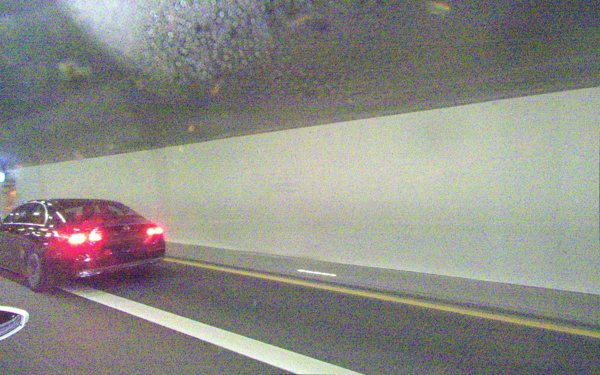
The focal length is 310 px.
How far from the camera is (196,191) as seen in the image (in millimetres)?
9615

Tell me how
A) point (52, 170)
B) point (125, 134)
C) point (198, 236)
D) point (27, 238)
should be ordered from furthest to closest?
point (52, 170)
point (125, 134)
point (198, 236)
point (27, 238)

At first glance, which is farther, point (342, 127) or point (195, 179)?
point (195, 179)

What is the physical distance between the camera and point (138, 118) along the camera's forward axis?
999 cm

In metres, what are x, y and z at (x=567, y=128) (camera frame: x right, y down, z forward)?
(4.19, -0.97, 4.81)

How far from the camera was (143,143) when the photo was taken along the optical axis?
1056 centimetres

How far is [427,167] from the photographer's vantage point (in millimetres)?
5975

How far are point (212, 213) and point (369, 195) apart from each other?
4.86 m

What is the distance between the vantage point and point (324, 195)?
23.7 ft

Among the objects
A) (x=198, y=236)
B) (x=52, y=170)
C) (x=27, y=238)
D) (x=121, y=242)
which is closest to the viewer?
(x=121, y=242)

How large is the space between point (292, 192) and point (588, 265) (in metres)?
5.58

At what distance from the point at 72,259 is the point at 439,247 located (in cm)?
600

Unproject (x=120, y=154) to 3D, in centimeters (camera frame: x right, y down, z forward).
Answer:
(-672, -140, 1149)

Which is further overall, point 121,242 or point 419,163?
point 419,163

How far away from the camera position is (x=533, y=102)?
4.95m

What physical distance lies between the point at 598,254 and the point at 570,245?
1.08 feet

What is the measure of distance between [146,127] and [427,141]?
28.4 feet

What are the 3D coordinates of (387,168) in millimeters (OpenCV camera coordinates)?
(1819, -484, 6382)

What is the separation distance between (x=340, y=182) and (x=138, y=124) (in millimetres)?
7357

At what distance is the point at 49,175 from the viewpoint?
50.5ft

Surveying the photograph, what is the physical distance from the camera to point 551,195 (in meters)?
5.01

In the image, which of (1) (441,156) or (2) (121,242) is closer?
(2) (121,242)

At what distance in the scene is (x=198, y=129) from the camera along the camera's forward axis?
8.94 meters
